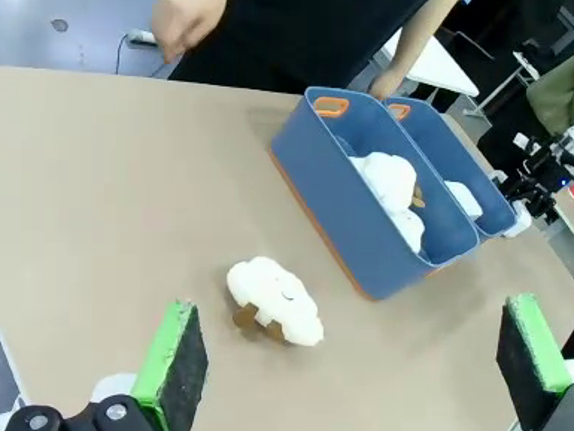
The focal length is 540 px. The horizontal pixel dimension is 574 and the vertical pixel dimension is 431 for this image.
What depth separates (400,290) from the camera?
0.687m

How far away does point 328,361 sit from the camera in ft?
1.764

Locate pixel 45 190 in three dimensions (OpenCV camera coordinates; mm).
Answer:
(-213, -19, 445)

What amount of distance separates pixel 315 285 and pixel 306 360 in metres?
0.099

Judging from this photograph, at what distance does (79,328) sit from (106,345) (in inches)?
0.96

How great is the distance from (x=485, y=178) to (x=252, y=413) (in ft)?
2.090

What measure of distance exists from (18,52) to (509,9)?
2.804 meters

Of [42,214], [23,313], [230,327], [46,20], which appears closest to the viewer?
[23,313]

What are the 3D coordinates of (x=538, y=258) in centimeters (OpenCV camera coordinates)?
(54.5, 10.2, 108.9)

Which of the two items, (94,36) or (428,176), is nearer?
(428,176)

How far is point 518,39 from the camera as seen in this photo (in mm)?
3181

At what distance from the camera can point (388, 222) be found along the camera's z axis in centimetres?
58.9

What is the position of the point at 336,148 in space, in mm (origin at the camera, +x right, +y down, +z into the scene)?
(56, -77, 617)

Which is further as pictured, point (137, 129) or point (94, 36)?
point (94, 36)

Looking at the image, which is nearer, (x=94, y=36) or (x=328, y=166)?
(x=328, y=166)

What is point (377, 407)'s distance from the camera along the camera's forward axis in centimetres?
53.7

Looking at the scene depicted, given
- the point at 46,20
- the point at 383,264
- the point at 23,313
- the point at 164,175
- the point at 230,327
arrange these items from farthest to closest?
the point at 46,20, the point at 383,264, the point at 164,175, the point at 230,327, the point at 23,313

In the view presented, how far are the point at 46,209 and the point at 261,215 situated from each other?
24.9 cm

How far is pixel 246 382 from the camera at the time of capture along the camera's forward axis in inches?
18.18

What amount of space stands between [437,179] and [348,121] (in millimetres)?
159

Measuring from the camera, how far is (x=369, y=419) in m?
0.518

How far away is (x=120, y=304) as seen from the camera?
1.410 feet

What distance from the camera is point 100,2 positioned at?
2094 mm
